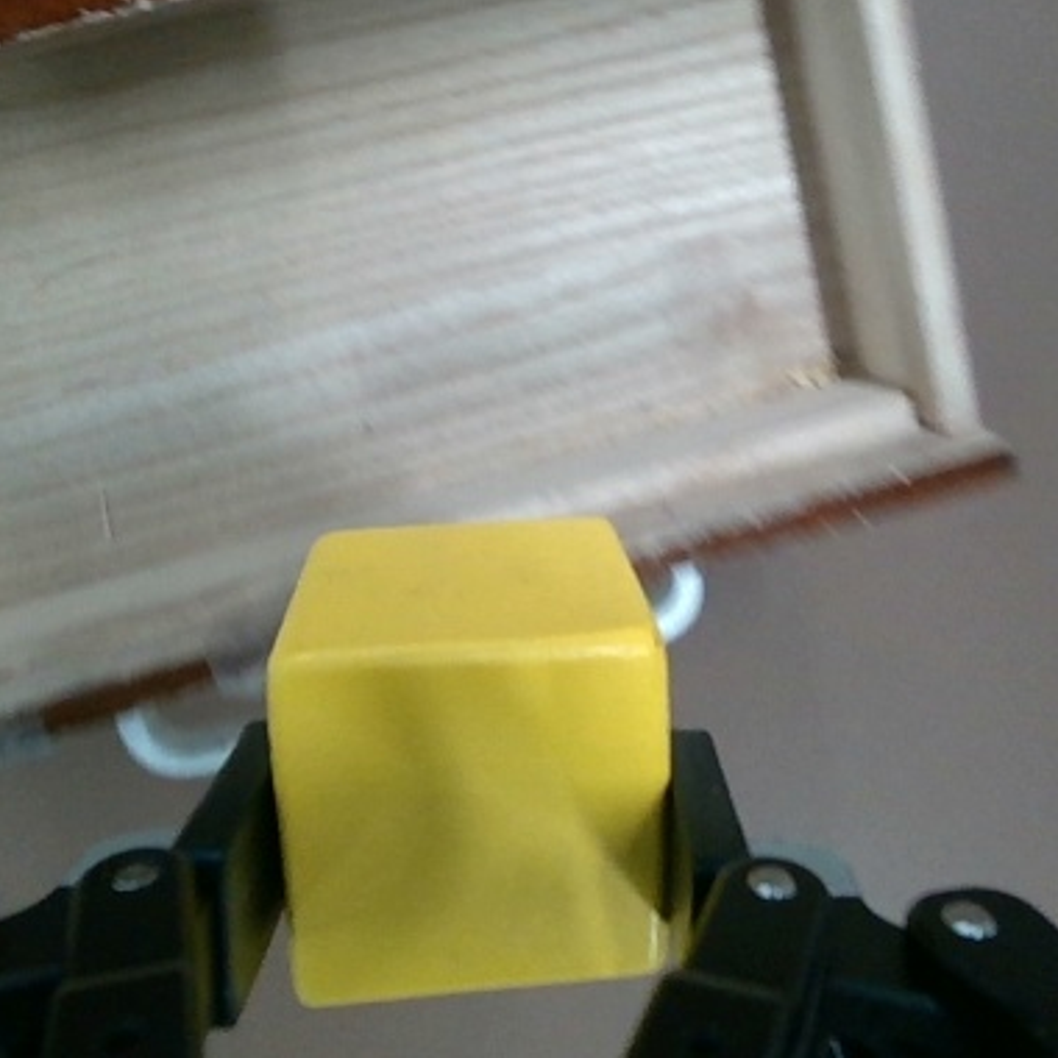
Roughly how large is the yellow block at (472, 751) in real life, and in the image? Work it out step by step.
Actual size ≈ 6.8 cm
Opposite edges: (452, 528), (495, 988)
Apparent size = √((495 - 452)² + (988 - 528)²) = 462 px
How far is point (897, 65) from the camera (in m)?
0.281
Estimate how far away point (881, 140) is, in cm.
29.1
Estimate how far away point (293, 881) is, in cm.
14.0
